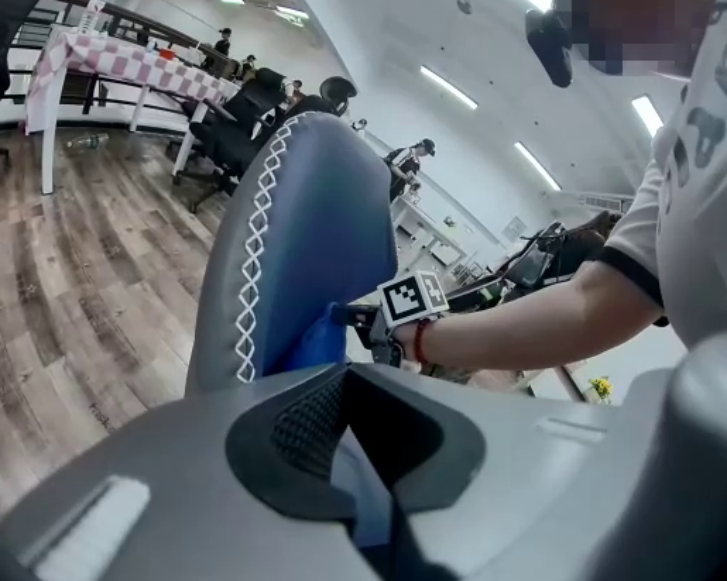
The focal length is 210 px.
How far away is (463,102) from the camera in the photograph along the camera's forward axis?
134.85 inches

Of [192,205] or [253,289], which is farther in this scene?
[192,205]

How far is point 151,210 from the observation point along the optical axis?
0.80 metres

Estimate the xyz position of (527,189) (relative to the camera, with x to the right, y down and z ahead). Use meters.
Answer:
(4.012, -2.272, 4.136)

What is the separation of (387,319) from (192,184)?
1767 millimetres

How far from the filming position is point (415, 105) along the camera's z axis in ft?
12.11

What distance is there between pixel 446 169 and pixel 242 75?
6.13m

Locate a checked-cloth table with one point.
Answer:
(115, 57)

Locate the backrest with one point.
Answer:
[304,229]

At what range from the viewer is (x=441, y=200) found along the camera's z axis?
470.6cm

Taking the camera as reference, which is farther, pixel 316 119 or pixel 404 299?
pixel 404 299

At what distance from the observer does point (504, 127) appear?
10.787 feet

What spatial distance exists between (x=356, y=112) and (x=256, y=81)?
11.654 ft

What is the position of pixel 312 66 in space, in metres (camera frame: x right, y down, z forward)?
(-1.099, -5.208, 3.274)

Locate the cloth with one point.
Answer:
[321,339]

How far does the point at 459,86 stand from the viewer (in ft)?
9.77

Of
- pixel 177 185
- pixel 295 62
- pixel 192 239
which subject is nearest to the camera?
pixel 192 239

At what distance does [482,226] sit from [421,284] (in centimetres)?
555.1

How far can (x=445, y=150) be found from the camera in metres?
4.10

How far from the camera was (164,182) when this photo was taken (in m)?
0.97
